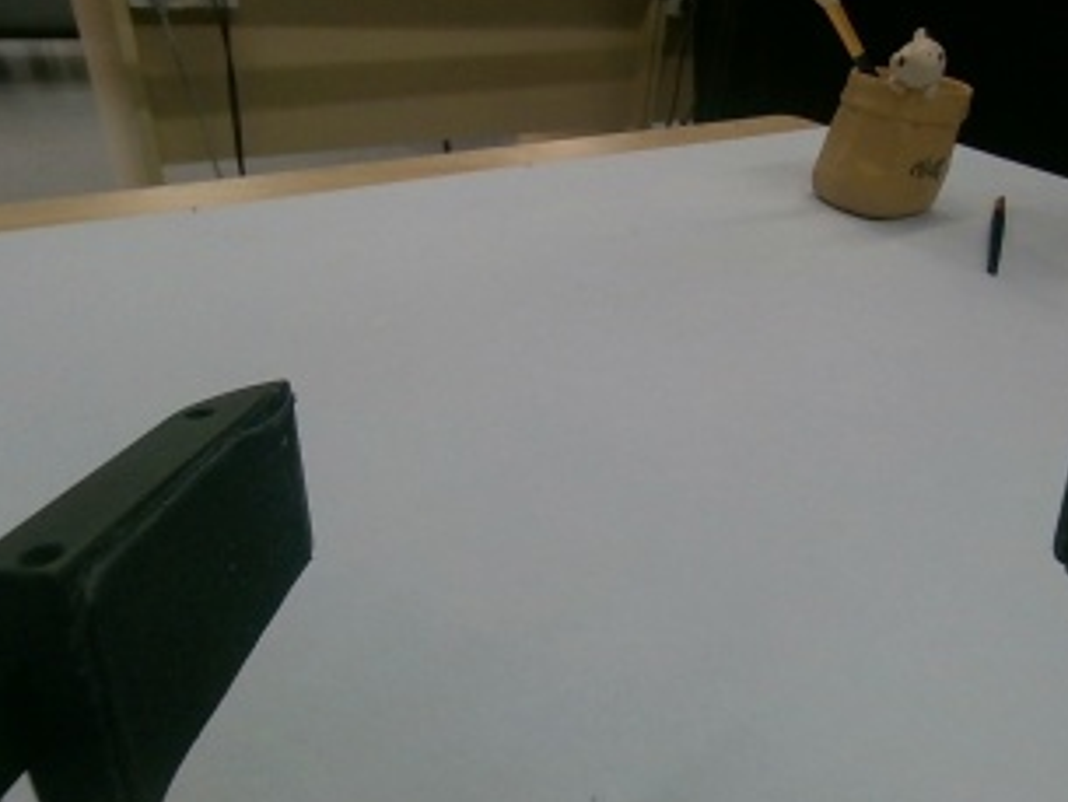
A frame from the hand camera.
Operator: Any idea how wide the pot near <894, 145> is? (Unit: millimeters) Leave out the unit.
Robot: 75
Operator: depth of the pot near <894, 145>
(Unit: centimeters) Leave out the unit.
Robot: 44.3
